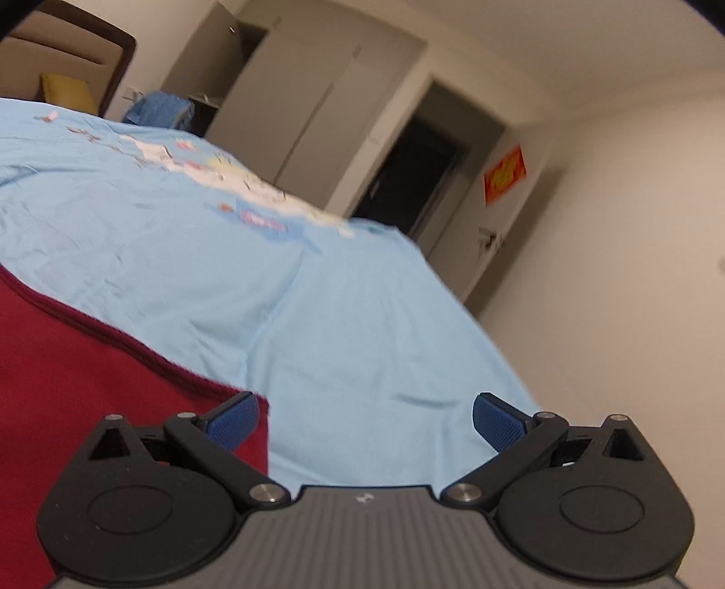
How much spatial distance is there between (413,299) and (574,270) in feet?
5.308

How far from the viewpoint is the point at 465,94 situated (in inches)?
97.71

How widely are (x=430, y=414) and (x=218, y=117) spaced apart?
3.140 m

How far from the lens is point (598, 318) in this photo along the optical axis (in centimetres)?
143.3

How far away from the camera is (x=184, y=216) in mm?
464

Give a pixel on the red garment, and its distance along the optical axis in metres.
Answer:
(91,372), 0.130 metres

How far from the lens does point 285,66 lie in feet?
7.697

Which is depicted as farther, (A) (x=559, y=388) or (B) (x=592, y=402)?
(A) (x=559, y=388)

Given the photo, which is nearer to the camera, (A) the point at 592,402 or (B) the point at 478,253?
(A) the point at 592,402

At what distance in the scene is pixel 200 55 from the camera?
213.6 centimetres

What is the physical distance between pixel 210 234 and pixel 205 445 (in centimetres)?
45.0

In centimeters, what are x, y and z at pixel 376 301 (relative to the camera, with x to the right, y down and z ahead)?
(1.7, -1.4, 54.7)

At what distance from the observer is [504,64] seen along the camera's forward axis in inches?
91.67

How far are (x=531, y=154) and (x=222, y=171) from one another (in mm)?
2108

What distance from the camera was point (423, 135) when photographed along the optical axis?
3895 mm

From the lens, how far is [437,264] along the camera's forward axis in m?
2.807

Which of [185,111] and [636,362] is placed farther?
[185,111]

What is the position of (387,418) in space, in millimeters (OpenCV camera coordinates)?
(18, 90, 269)
